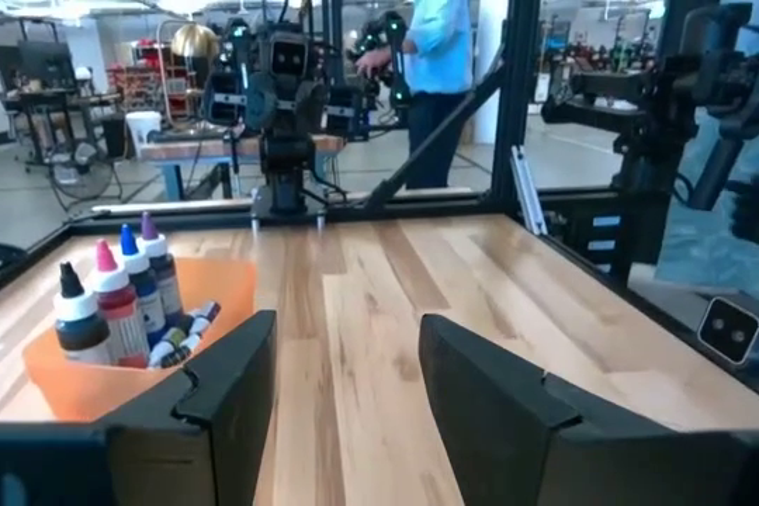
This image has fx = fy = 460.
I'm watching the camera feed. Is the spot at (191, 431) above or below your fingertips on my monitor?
Below
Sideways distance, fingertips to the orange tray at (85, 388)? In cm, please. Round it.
16 cm to the left
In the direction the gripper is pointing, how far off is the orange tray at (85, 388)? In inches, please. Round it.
About 6 in
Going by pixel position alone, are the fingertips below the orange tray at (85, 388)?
No
